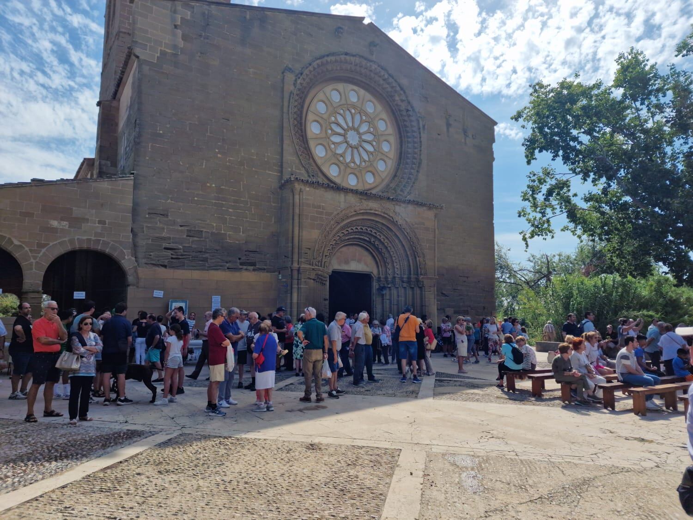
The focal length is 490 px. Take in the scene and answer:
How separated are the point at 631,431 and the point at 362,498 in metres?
4.35

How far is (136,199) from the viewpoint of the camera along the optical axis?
1285 centimetres

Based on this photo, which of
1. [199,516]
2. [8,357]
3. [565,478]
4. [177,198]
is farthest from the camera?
[177,198]

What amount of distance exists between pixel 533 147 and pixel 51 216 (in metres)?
16.9

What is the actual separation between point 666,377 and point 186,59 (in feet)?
46.3

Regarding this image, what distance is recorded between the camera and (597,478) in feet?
14.9

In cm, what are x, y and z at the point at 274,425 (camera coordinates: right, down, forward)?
(-95, 218, 641)

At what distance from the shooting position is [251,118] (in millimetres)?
14969

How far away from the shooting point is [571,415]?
287 inches

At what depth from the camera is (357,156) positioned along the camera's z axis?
1770cm

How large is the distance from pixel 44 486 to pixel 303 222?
10.9m

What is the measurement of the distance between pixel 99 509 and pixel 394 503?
2.28 metres

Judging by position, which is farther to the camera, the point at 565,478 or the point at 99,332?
the point at 99,332

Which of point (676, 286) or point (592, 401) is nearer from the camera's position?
point (592, 401)

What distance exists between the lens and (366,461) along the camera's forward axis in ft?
16.1

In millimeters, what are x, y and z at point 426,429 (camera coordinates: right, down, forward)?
(1032, 2176, 6258)

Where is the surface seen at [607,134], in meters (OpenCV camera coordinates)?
(9.47, -4.56, 17.62)

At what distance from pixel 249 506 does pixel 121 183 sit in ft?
35.3

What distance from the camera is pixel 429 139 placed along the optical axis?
1912 cm

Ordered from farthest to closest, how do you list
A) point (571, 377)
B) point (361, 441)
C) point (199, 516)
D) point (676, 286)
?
point (676, 286), point (571, 377), point (361, 441), point (199, 516)

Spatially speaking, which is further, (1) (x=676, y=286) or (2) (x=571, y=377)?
(1) (x=676, y=286)

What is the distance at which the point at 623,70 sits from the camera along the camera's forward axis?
16.7 meters

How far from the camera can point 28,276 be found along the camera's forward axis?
36.0 ft
